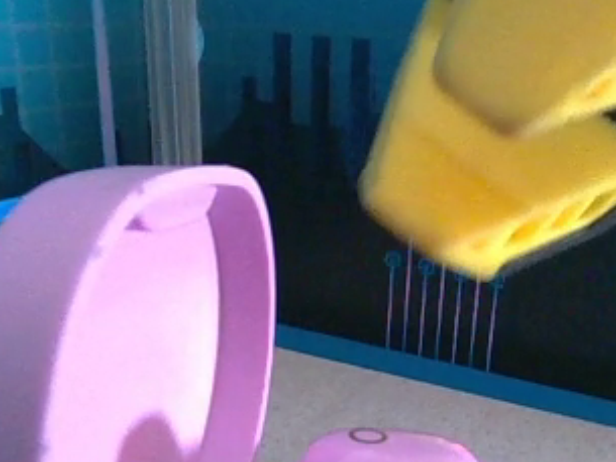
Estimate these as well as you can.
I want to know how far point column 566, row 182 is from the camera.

The depth is 0.137m.

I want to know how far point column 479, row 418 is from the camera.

The depth is 0.651m.

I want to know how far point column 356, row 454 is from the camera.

The depth is 0.080m.

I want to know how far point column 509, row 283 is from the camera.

The depth is 0.730m.

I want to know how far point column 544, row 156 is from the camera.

The depth is 0.139m.

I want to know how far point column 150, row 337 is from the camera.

The depth is 0.080m.

